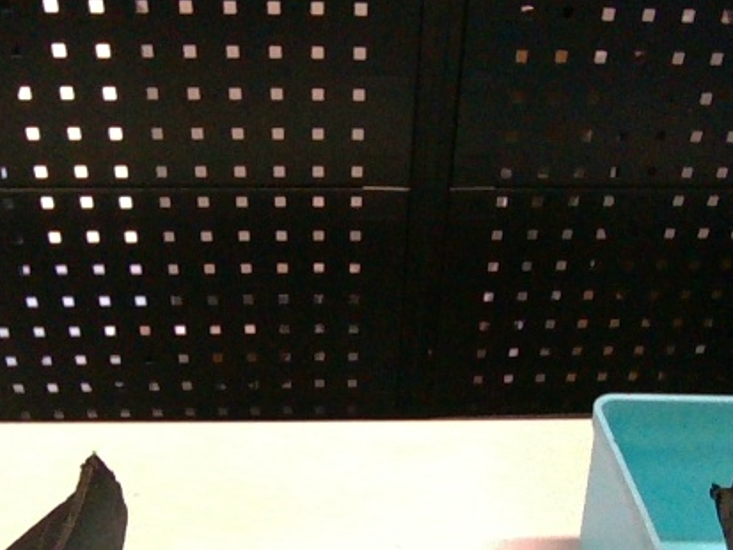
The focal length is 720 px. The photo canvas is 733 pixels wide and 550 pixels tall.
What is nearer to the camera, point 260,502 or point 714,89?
point 260,502

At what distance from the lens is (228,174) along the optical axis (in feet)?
2.300

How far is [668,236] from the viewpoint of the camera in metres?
0.775

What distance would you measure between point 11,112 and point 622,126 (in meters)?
0.572

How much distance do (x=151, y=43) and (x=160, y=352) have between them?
12.60 inches

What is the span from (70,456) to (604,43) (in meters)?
0.572

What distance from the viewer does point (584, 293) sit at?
0.795m

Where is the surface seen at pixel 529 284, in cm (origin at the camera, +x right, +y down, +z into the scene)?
(17.7, 1.2, 78.4)

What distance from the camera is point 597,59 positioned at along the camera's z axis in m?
0.684

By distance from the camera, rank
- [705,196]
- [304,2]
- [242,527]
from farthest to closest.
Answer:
[705,196], [304,2], [242,527]

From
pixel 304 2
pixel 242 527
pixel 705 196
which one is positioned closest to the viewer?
pixel 242 527

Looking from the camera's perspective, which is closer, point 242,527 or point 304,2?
point 242,527

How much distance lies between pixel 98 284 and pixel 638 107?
1.853ft

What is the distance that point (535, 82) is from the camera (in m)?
0.688

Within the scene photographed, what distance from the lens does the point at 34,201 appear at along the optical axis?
2.292ft

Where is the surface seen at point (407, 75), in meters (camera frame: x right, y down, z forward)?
(0.037, -0.181, 0.674)

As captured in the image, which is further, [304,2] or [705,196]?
[705,196]

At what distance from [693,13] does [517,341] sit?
0.366m

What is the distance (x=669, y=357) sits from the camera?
84.5 cm

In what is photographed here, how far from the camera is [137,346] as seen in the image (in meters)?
0.778

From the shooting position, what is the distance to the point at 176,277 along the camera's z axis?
745 millimetres

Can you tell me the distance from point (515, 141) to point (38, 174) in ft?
1.496

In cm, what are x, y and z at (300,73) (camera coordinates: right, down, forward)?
(-5.9, -18.0, 66.5)
